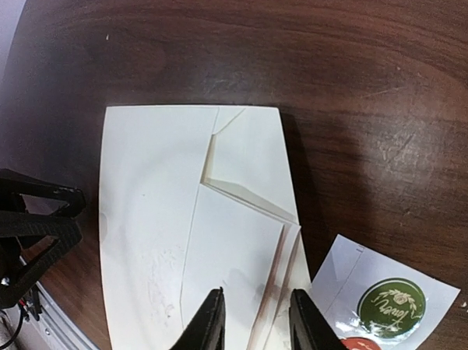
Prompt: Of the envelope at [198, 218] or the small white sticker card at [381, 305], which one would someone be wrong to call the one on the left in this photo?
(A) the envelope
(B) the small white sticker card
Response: B

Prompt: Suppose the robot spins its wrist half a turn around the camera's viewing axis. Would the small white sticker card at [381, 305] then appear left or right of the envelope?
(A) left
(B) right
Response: A

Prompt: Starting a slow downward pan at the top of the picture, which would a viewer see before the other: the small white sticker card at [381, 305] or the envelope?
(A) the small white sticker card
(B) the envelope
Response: B

